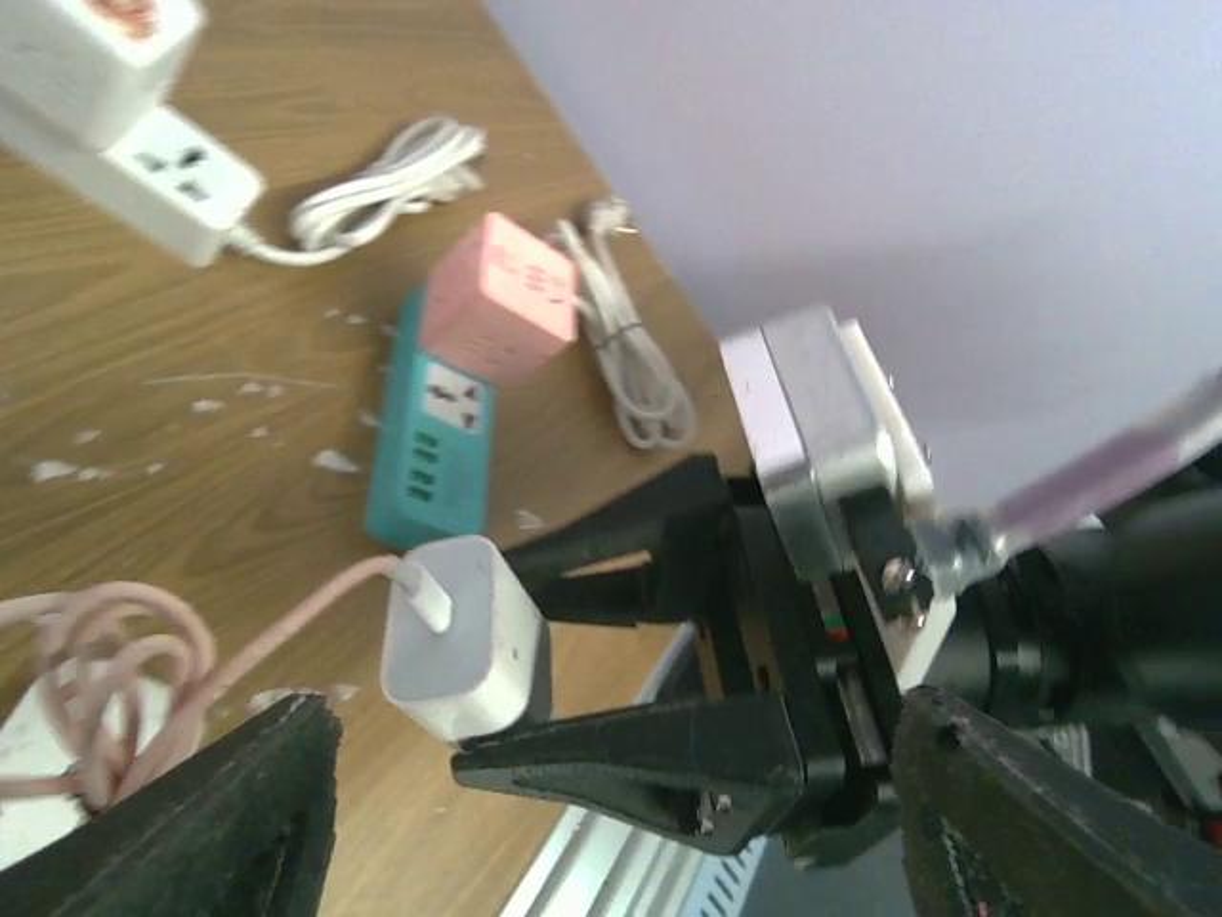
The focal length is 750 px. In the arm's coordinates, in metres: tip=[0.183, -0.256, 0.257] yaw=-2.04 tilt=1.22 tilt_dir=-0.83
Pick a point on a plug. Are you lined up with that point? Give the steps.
Plug: at (468, 644)
Where the gripper would land if lowered vertically: (88, 901)
Error right in the picture ≈ 0.020 m
Error up in the picture ≈ 0.038 m
Picture right, in the arm's axes = (cos(yaw), sin(yaw)) = (cos(-2.04), sin(-2.04)) = (-0.452, -0.892)
Picture up, in the arm's axes = (-sin(yaw), cos(yaw)) = (0.892, -0.452)
Move = error right · picture right + error up · picture up = 0.020 · (-0.452, -0.892) + 0.038 · (0.892, -0.452) = (0.025, -0.035) m
Target = tip + move = (0.183, -0.256) + (0.025, -0.035) = (0.208, -0.291) m
Length of the move = √(0.025² + (-0.035)²) = 0.043 m
Lined up (within 0.02 m)? 0.043 ≥ 0.02, so no
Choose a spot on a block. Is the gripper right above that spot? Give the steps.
Block: at (503, 291)
Where the gripper would land if lowered vertically: (88, 901)
Error right in the picture ≈ 0.067 m
Error up in the picture ≈ 0.258 m
Picture right, in the arm's axes = (cos(yaw), sin(yaw)) = (cos(-2.04), sin(-2.04)) = (-0.452, -0.892)
Picture up, in the arm's axes = (-sin(yaw), cos(yaw)) = (0.892, -0.452)
Move = error right · picture right + error up · picture up = 0.067 · (-0.452, -0.892) + 0.258 · (0.892, -0.452) = (0.200, -0.176) m
Target = tip + move = (0.183, -0.256) + (0.200, -0.176) = (0.383, -0.432) m
Length of the move = √(0.200² + (-0.176)²) = 0.266 m
Lined up (within 0.02 m)? 0.266 ≥ 0.02, so no
